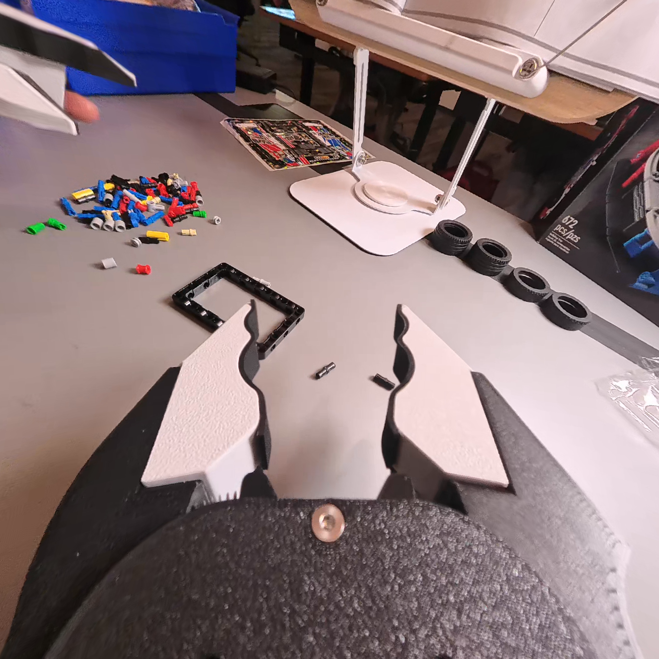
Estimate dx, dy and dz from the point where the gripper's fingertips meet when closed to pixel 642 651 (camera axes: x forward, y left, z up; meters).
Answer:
(-0.014, -0.157, -0.176)

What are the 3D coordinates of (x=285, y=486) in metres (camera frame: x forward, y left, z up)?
(0.155, 0.024, -0.088)

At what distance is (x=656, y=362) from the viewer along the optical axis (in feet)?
0.903

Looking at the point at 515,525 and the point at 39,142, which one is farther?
the point at 39,142

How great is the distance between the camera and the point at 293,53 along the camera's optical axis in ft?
13.771

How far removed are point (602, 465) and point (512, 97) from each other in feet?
0.941

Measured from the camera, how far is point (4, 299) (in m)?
0.192

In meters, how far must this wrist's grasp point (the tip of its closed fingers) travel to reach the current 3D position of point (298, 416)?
0.079

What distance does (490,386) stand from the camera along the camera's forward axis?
0.084 metres

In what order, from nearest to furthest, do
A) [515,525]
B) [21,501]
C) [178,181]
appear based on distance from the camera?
[515,525]
[21,501]
[178,181]

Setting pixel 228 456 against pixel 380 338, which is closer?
pixel 228 456

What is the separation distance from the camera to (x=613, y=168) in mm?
308

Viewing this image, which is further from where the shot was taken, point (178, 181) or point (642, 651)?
point (178, 181)

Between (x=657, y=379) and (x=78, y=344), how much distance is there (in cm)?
48.1

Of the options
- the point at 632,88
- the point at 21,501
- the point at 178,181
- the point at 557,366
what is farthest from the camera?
the point at 178,181

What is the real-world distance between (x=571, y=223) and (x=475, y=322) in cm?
22.9

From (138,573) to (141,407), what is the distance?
4.3 centimetres

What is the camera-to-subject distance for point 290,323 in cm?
21.6

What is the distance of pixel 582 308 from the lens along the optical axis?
291mm

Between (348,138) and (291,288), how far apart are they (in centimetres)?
41.0

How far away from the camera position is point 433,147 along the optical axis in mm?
2202

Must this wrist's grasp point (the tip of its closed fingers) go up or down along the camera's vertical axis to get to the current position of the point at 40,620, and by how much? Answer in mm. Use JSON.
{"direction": "down", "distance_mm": 59}

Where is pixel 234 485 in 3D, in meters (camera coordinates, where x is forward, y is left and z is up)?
(0.068, 0.023, -0.039)

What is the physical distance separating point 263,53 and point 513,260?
5.183 m

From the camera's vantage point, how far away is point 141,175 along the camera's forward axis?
312mm

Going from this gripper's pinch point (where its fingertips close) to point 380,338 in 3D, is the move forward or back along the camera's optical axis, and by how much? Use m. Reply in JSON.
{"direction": "forward", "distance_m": 0.079}

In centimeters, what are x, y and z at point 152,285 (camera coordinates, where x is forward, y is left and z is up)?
(22.2, 14.2, 3.5)
